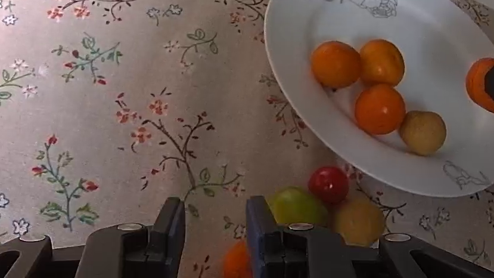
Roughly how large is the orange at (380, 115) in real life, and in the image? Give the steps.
True size: about 2.9 cm
Endpoints: (380, 84), (380, 134)
Size in pixels = 134 - 84 = 50 px
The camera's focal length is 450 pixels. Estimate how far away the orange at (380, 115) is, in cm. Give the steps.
Distance from the camera = focal length * true size / size in pixels = 450 * 2.9 / 50 = 26.1 cm
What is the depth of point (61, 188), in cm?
21.1
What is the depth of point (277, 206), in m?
0.204
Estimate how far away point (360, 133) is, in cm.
24.8
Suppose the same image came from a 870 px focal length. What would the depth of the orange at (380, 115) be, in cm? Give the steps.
Distance from the camera = focal length * true size / size in pixels = 870 * 2.9 / 50 = 50.5 cm
